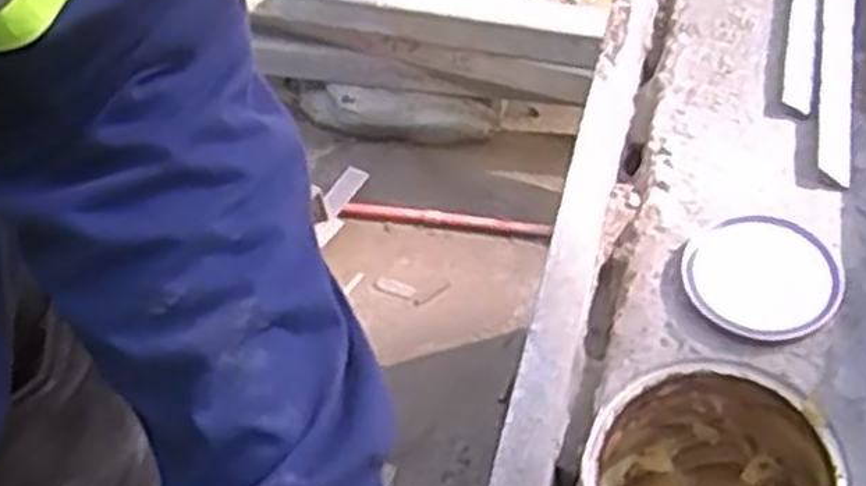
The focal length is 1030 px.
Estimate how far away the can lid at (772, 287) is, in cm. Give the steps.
Edges: (679, 279), (843, 279)
Physical size ≈ 9.7 cm
Size in the image = 843 - 679 = 164 px
Depth = focal length * physical size / size in the image = 1030 * 9.7 / 164 = 60.9 cm
